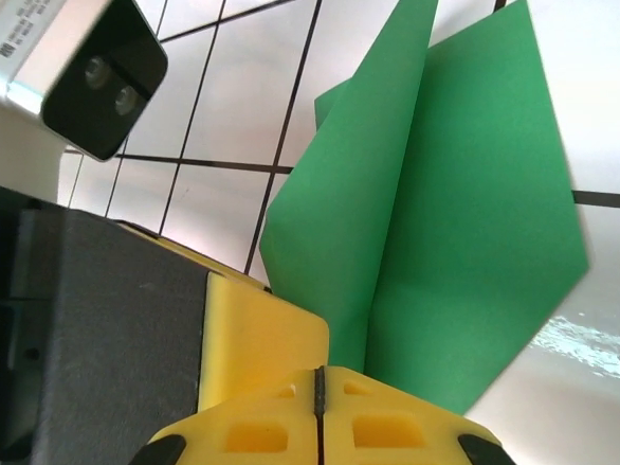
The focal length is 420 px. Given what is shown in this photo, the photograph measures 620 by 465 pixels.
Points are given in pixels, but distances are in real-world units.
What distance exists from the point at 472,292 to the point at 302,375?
76 mm

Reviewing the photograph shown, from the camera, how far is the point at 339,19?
0.681ft

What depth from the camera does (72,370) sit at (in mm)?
86

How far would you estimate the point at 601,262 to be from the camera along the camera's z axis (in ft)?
0.377

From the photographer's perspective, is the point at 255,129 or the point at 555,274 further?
the point at 255,129

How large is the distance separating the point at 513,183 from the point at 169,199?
0.221 meters

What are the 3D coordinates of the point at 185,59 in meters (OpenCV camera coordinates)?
(-0.093, -0.128, 0.312)

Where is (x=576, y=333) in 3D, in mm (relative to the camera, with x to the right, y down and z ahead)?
(75, 28, 115)

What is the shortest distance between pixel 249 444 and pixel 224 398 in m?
0.020

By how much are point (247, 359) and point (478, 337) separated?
0.079m

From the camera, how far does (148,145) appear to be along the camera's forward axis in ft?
1.067

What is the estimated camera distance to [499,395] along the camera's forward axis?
125 millimetres

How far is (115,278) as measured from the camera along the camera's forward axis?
8.9 cm

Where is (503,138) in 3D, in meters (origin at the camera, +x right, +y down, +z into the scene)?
(0.065, -0.032, 0.141)

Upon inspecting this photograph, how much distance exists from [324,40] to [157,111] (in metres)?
0.172

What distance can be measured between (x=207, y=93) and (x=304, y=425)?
256mm

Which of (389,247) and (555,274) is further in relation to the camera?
(389,247)

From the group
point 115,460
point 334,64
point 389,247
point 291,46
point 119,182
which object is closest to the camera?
point 115,460

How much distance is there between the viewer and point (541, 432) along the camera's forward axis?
11.6 cm

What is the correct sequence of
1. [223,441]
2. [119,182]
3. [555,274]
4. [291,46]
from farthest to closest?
[119,182]
[291,46]
[555,274]
[223,441]

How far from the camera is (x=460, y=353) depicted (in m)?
0.135

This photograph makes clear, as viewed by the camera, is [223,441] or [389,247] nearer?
[223,441]

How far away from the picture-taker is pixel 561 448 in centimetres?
11.2
